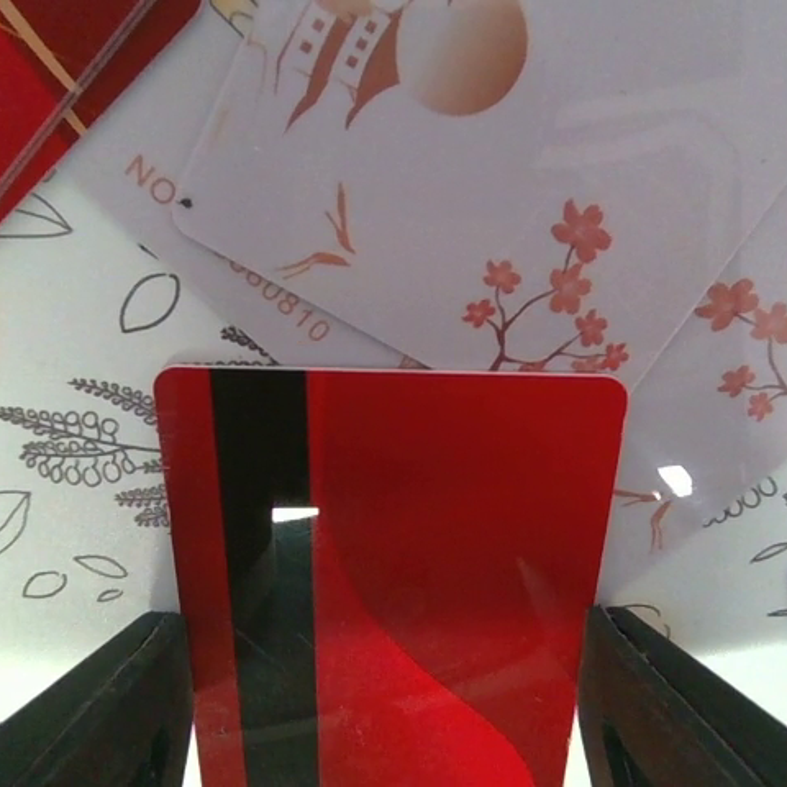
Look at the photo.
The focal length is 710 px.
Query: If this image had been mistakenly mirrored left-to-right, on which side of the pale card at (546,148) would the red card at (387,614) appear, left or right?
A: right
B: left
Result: A: right
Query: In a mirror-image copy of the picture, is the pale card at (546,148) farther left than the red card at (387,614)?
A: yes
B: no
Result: A: yes
